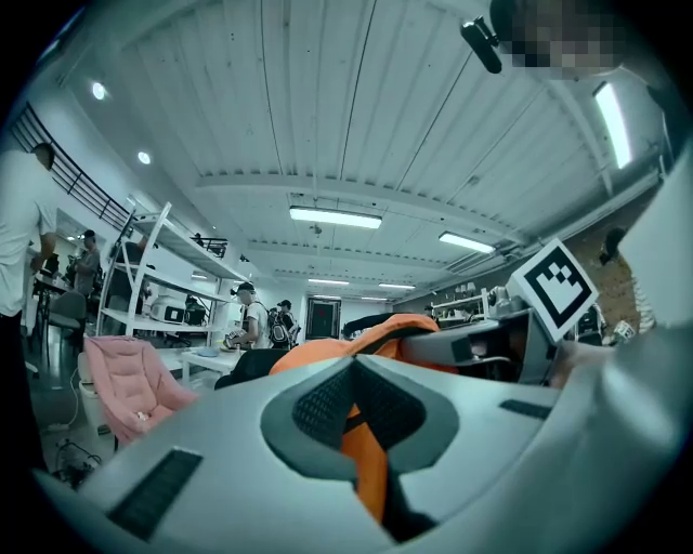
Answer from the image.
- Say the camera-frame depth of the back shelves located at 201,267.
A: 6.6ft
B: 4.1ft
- A: 6.6ft
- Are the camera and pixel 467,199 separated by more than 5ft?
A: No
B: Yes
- B: Yes
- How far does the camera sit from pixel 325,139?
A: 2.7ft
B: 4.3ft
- B: 4.3ft
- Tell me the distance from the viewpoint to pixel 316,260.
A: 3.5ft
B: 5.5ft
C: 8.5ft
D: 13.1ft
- D: 13.1ft
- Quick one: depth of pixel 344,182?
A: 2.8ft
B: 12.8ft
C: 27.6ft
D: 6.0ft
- D: 6.0ft
